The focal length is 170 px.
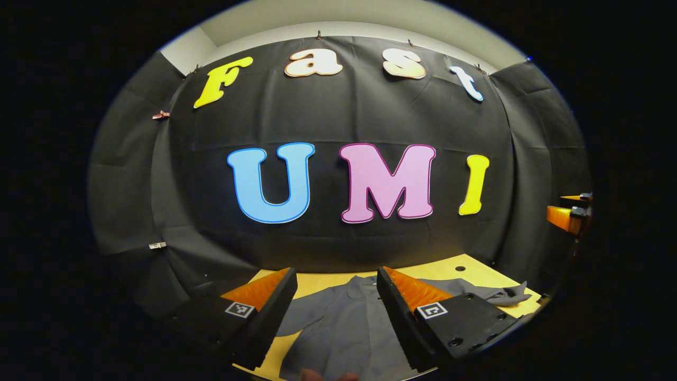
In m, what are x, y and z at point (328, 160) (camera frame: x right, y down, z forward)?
(-0.030, -0.132, 0.570)

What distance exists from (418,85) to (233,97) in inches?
30.36

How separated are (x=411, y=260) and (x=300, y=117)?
814 mm

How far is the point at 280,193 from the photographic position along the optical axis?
58.2cm

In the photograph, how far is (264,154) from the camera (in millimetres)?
550

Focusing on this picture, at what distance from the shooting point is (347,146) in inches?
21.92

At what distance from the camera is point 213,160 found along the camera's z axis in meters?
0.540

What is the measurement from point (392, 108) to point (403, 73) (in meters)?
0.226

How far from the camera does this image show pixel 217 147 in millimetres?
532

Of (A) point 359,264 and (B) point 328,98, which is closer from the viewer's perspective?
(B) point 328,98

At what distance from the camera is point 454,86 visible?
48.4 centimetres

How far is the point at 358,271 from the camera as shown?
68.0cm

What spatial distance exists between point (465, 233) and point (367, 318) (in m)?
0.618

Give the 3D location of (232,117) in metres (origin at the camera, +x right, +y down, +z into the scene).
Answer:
(-0.417, -0.348, 0.516)

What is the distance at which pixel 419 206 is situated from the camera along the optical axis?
595mm

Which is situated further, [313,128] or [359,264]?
[359,264]

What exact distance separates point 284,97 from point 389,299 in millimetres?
700

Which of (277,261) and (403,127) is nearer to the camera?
(403,127)

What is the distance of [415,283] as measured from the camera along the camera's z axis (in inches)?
3.93

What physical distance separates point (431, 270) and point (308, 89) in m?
1.025

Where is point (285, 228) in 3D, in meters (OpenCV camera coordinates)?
(-0.199, 0.149, 0.613)
